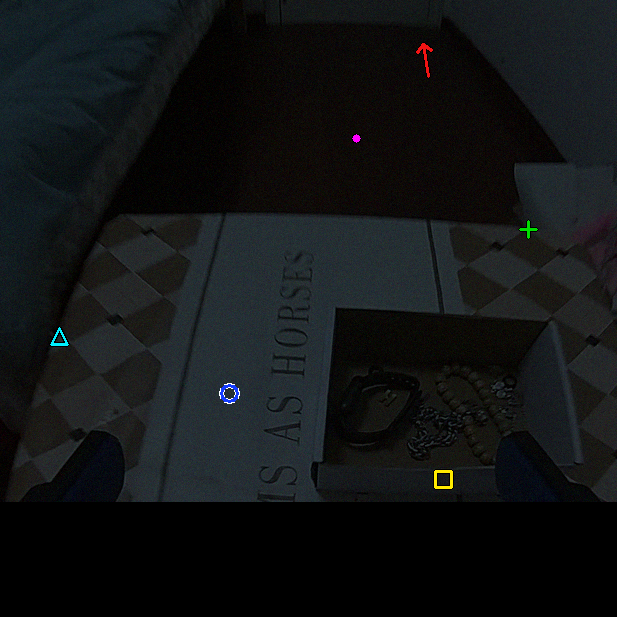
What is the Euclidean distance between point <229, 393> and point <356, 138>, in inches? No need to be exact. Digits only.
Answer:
47
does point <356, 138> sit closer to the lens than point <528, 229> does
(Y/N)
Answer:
N
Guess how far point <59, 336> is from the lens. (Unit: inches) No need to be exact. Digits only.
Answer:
16
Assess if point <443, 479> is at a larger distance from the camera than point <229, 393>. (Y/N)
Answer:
N
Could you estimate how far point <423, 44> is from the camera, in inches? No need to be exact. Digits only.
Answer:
82
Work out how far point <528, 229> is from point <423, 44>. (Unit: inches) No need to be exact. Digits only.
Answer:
75
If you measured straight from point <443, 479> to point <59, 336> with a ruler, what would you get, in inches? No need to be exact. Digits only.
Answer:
14
